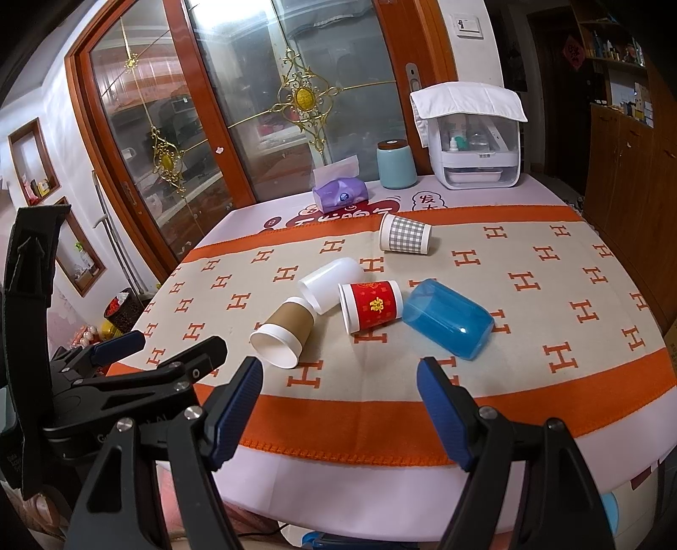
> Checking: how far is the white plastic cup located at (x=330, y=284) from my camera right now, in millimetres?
378 millimetres
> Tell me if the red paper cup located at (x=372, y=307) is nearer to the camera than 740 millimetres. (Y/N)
Y
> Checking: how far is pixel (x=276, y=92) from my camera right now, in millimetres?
641 millimetres
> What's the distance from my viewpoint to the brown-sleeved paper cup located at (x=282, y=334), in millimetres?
310 millimetres
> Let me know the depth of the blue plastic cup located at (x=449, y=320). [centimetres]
27.7 centimetres
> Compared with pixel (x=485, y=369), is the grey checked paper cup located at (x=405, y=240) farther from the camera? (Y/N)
Y
